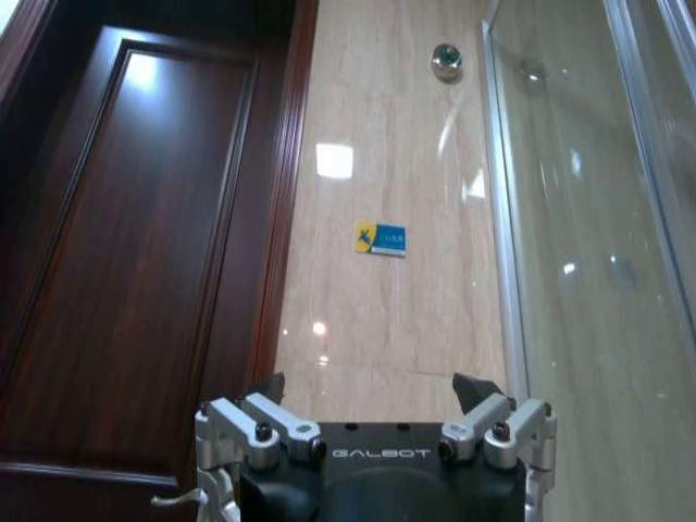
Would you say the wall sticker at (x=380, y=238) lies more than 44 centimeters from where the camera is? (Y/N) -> Y.
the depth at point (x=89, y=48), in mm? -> 1122 millimeters.
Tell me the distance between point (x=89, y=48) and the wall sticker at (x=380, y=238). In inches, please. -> roughly 41 inches
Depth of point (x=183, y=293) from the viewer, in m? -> That's 0.89 meters.
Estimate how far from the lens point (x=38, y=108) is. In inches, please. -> Point (x=38, y=108) sits about 39 inches away.
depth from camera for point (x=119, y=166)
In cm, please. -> It's roughly 99 centimeters from the lens.
